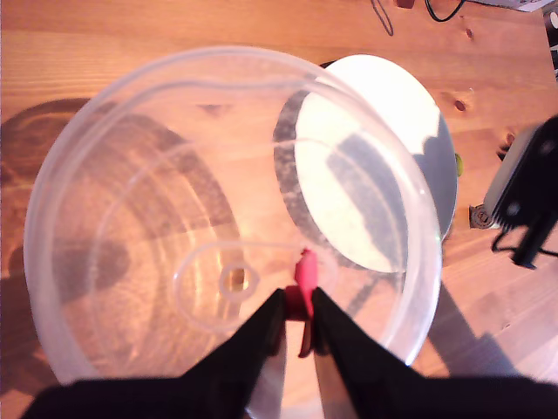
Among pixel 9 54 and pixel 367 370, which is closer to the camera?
pixel 367 370

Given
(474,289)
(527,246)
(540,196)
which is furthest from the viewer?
(474,289)

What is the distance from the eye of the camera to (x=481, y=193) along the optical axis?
46.5cm

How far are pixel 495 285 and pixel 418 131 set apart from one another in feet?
0.695

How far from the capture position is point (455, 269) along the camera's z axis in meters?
0.427

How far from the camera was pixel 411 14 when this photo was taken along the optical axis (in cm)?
43.5

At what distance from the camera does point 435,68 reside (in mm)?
447

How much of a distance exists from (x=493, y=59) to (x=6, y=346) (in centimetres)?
57.9

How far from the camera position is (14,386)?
0.729 feet

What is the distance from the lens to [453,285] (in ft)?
1.386

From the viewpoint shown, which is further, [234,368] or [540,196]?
[540,196]

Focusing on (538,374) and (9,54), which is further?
(538,374)

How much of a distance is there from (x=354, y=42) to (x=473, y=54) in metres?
0.195

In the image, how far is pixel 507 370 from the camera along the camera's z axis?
0.458 m

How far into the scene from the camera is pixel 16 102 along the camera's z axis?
0.779ft

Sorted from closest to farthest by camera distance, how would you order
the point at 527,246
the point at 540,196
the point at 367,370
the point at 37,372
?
1. the point at 367,370
2. the point at 37,372
3. the point at 540,196
4. the point at 527,246

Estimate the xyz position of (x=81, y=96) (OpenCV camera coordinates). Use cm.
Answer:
(-13.4, -7.8, 25.6)

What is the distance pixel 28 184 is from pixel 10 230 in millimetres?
29

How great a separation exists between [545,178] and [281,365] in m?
0.250

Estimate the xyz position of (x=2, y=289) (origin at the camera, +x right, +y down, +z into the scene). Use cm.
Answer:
(-16.3, 4.1, 22.4)

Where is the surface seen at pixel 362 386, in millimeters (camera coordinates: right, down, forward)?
(13, 31, 72)

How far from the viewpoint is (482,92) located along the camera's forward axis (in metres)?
0.489
